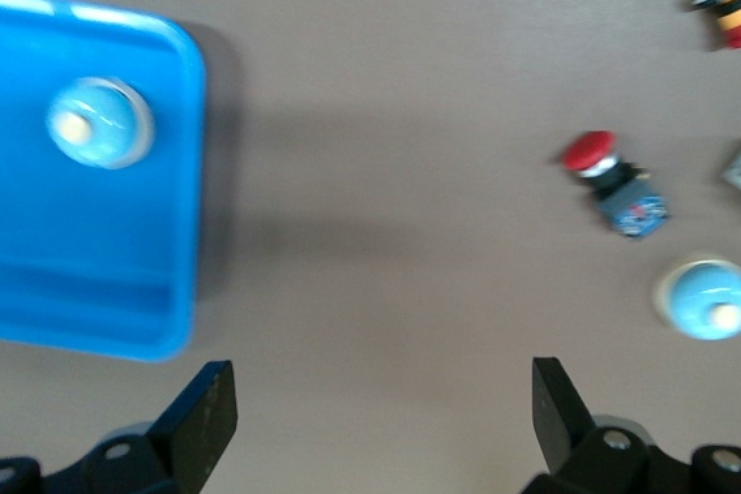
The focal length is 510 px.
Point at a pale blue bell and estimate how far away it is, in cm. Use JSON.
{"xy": [98, 121], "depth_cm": 34.1}
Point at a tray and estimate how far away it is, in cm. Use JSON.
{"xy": [75, 300], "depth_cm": 41.4}
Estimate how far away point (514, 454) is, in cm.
44.0
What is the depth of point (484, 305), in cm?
40.7
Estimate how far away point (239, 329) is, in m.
0.420
